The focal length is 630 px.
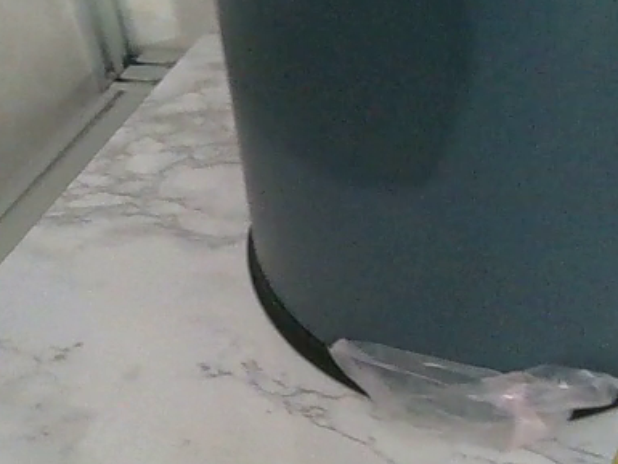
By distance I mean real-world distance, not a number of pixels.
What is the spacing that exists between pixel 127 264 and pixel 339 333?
13.9cm

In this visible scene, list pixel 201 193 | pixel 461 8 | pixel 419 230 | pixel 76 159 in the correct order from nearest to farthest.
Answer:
pixel 461 8 < pixel 419 230 < pixel 201 193 < pixel 76 159

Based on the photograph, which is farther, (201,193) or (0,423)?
(201,193)

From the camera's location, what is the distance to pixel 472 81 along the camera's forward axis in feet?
0.517

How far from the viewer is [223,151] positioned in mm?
412

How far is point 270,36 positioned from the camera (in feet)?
0.620

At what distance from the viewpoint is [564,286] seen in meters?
0.203

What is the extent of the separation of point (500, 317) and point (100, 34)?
0.458 meters

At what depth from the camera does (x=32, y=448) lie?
0.842 feet

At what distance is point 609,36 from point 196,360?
212 mm

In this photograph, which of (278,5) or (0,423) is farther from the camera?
(0,423)

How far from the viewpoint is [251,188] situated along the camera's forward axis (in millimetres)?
267

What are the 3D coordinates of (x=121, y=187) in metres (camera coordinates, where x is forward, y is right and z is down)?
(0.393, -0.118, -0.028)

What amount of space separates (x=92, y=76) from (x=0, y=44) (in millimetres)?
110

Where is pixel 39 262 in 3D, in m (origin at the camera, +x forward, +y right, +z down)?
(0.345, -0.151, 0.017)

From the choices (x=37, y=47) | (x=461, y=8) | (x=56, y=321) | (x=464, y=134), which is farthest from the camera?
(x=37, y=47)

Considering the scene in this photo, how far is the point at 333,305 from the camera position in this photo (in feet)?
0.820

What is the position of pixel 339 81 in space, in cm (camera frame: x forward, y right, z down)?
(17.6, 0.8, -4.1)

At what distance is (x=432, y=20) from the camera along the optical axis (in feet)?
0.494

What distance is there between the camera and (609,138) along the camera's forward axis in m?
0.163

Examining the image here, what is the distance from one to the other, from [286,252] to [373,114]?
0.304ft

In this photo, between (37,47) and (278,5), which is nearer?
(278,5)

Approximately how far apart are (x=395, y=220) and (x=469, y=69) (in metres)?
0.058
